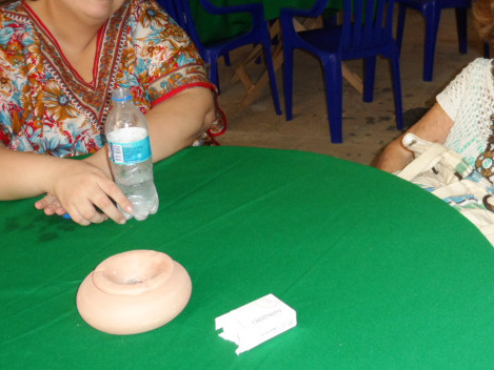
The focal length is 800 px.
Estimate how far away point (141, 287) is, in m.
1.006
